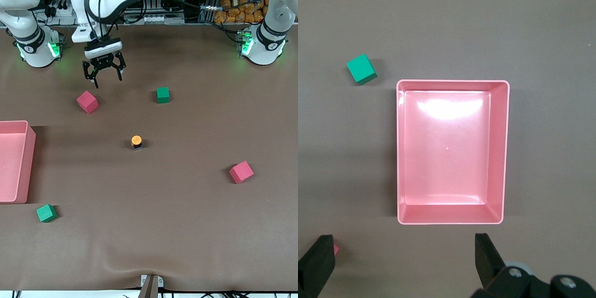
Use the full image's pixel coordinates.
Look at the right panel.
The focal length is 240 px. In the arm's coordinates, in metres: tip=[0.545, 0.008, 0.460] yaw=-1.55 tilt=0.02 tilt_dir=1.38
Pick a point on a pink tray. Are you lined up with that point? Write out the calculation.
Pink tray: at (451, 213)
Where the gripper would land: (417, 153)
Error right in the image ≈ 0.083 m
Error up in the image ≈ -0.144 m
Image right, in the arm's axes = (cos(yaw), sin(yaw)) = (cos(-1.55), sin(-1.55)) = (0.021, -1.000)
Image up, in the arm's axes = (-sin(yaw), cos(yaw)) = (1.000, 0.021)
Move = error right × image right + error up × image up = 0.083 × (0.021, -1.000) + (-0.144) × (1.000, 0.021) = (-0.142, -0.086) m
Goal = tip + move = (0.545, 0.008) + (-0.142, -0.086) = (0.403, -0.078) m
Distance to move = √((-0.142)² + (-0.086)²) = 0.166 m
Lined up (within 0.02 m)? 0.166 ≥ 0.02, so no
